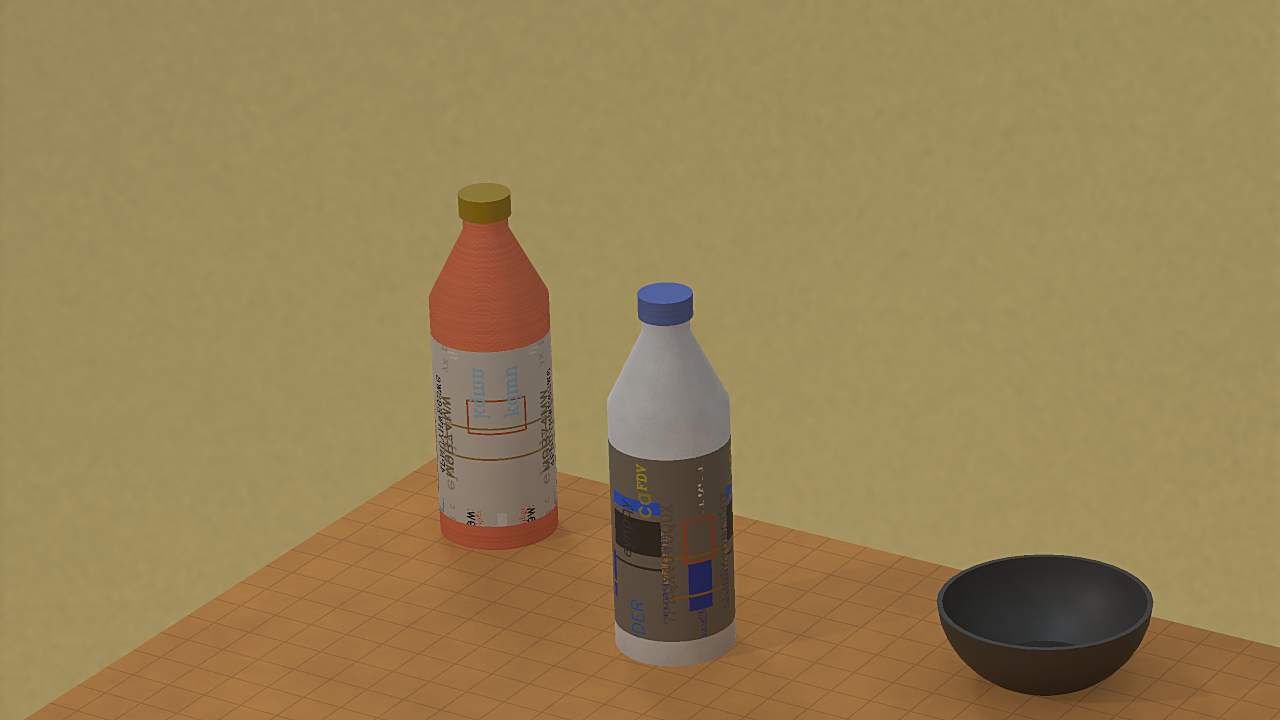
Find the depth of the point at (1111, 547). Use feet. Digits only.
16.1
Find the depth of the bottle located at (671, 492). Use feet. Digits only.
9.0
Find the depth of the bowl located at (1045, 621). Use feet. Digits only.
9.1
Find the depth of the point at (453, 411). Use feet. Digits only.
9.5
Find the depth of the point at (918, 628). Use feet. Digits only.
9.2
